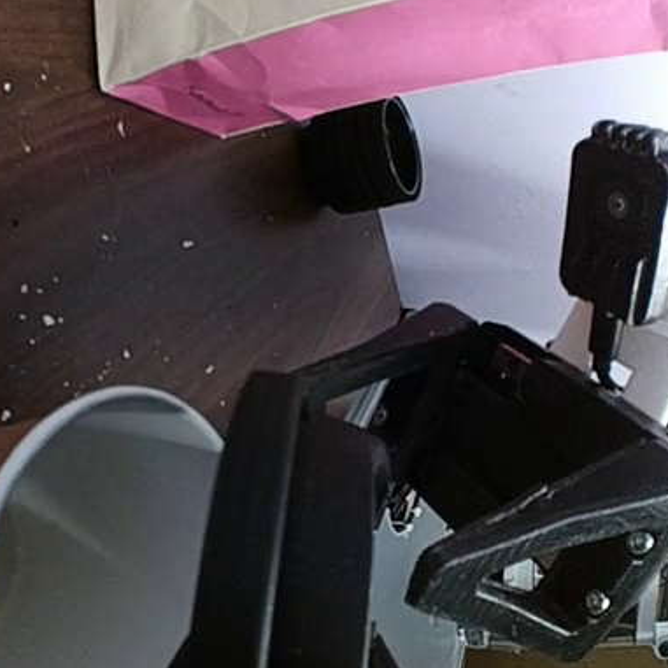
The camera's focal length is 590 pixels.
To move the cup to the centre of the picture, should it be slid right or left?
Right
From the camera's perspective, if the gripper moves sideways to knock the cup aside, is the gripper side closest to the cup its left or right?
Left
